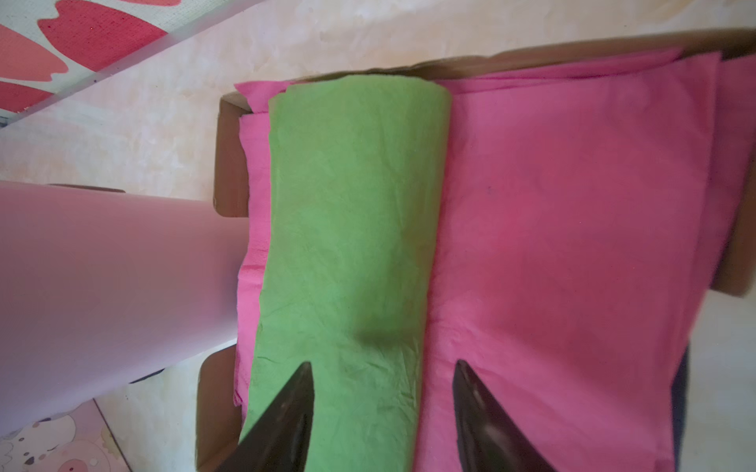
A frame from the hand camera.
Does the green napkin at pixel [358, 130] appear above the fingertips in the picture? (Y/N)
Y.
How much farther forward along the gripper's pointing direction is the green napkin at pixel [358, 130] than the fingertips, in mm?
I'd say 47 mm.
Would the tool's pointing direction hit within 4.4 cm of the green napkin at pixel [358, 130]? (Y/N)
N
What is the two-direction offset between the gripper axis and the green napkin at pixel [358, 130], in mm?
It's 10 mm to the left and 73 mm up in the gripper's frame.
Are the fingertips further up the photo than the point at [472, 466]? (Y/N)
Y.
